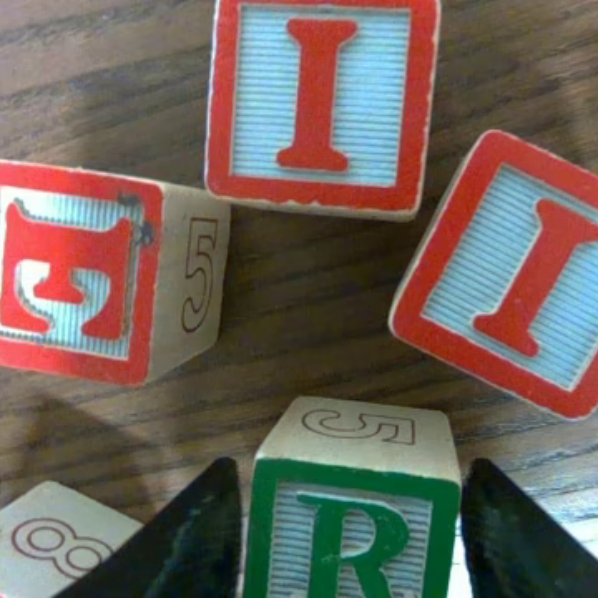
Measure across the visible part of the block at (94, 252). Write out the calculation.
Real span ≈ 3.0 cm
Opposite edges: (79, 375), (104, 173)
Span in pixels = √((104 - 79)² + (375 - 173)²) = 204 px
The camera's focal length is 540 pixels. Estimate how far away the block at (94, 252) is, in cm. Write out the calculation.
Depth = focal length · real span / span in pixels = 540 · 3.0 / 204 = 7.9 cm
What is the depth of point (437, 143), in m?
0.099
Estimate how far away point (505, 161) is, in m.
0.069
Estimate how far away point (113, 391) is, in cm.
11.1
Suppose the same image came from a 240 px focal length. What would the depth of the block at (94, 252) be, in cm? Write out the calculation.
Depth = focal length · real span / span in pixels = 240 · 3.0 / 204 = 3.5 cm
